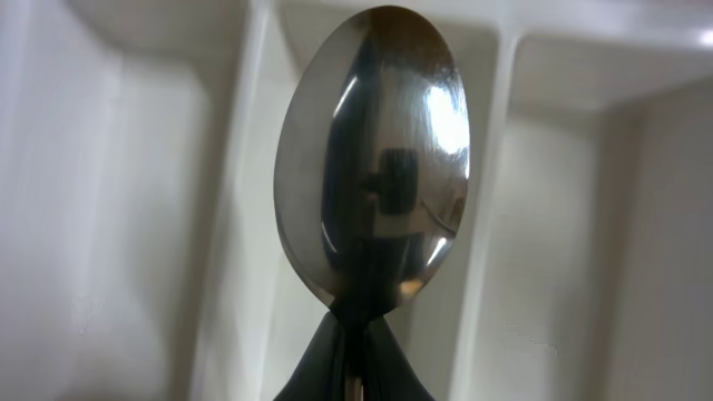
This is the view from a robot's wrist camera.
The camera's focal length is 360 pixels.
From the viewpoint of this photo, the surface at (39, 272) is 17.4 centimetres away.
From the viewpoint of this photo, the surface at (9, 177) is 15.6 centimetres away.
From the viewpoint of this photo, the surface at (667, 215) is 17.4 centimetres away.
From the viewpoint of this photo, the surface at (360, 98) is 8.2 centimetres away.
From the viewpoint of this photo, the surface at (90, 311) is 19.7 centimetres away.
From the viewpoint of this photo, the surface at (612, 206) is 18.5 centimetres away.
